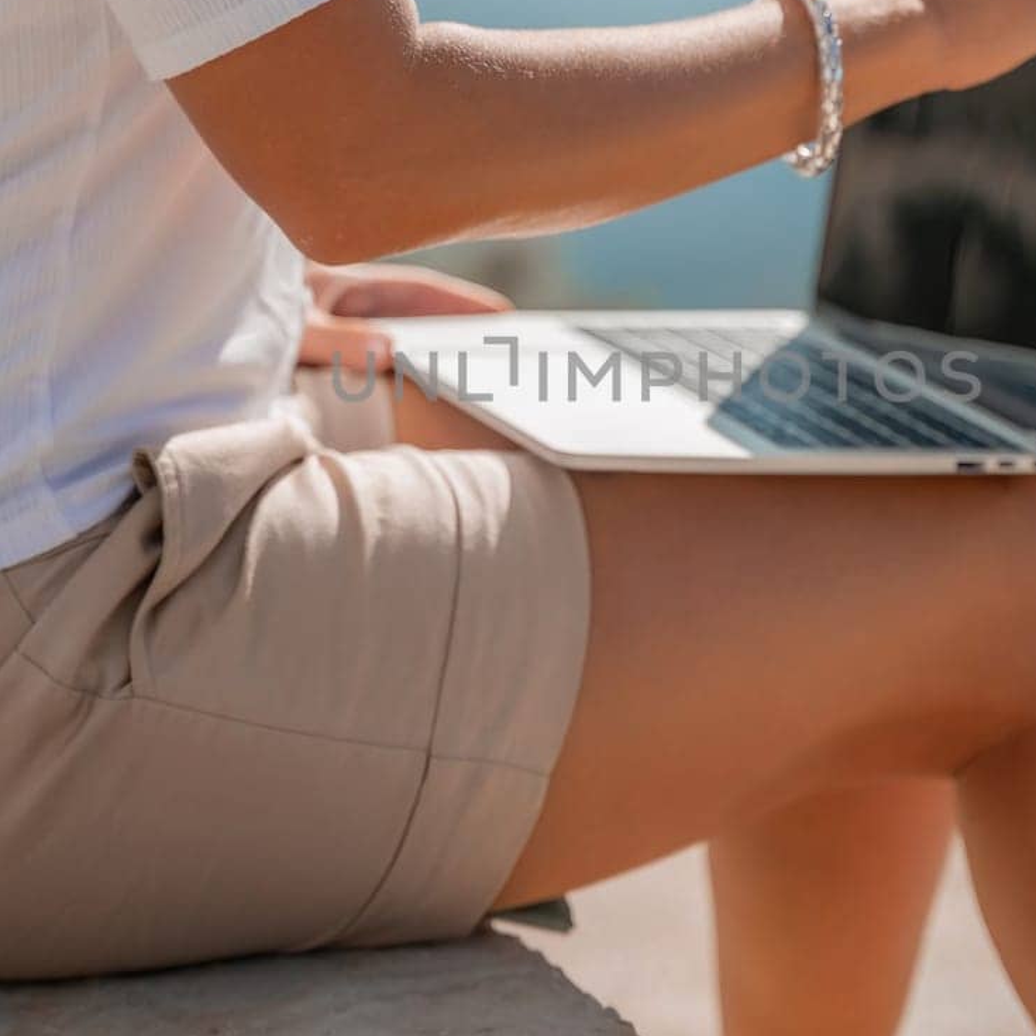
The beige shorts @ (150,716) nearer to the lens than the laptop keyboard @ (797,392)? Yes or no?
yes

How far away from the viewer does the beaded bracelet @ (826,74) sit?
It's 1.187 metres away.

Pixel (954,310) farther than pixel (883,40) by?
My estimate is 0.265 metres.

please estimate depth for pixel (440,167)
About 1.096 metres from the camera.

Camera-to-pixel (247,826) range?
About 1.159 metres from the camera.

